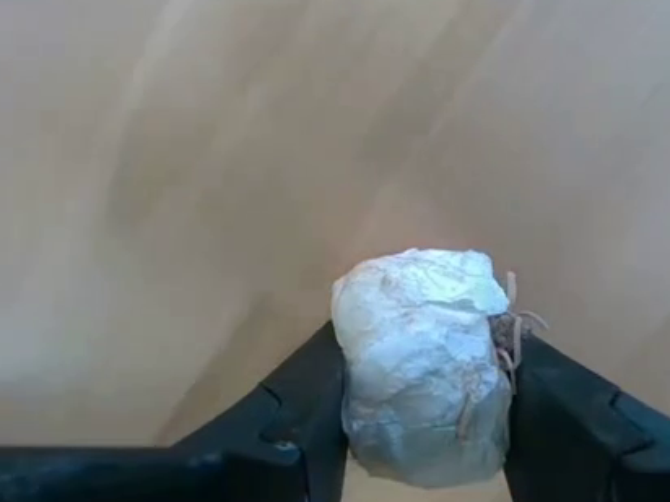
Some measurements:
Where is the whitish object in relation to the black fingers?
The garlic bulb is between the two black gripper fingers.

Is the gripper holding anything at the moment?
Yes, it is holding a whitish garlic bulb with some stringy roots.

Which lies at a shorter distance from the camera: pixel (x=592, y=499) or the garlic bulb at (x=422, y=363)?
Pixel (x=592, y=499)

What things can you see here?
A garlic bulb, black gripper fingers, and a pale beige surface

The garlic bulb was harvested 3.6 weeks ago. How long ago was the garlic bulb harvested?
3.6 weeks ago

